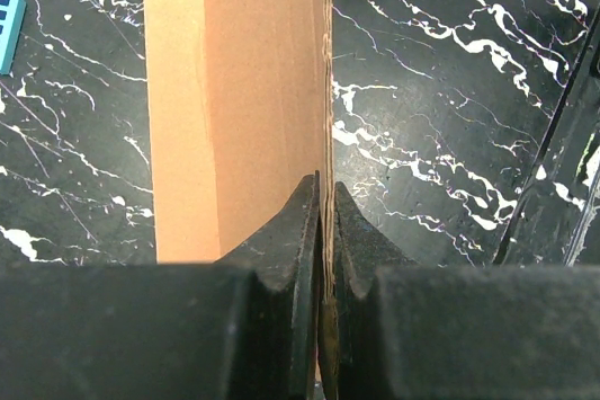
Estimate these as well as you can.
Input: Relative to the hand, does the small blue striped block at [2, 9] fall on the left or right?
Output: left
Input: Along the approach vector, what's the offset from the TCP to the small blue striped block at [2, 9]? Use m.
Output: about 0.188 meters
